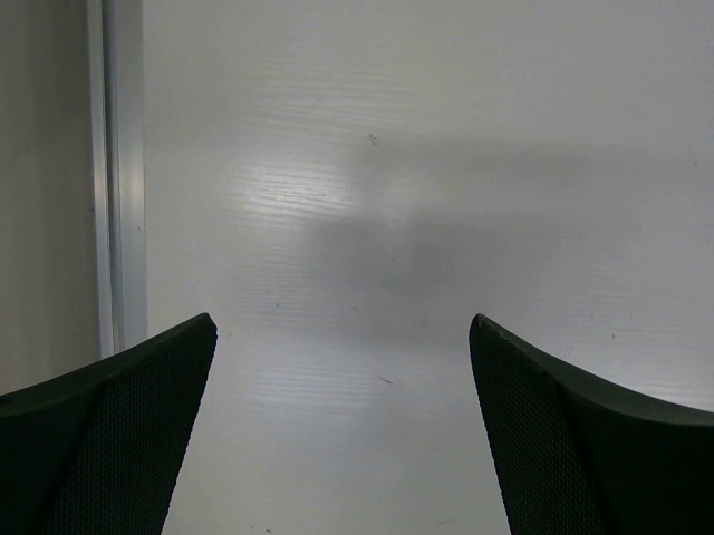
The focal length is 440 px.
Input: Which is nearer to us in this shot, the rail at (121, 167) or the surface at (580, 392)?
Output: the surface at (580, 392)
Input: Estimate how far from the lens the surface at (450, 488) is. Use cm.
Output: about 33.4 cm
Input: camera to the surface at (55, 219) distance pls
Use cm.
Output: about 29.0 cm
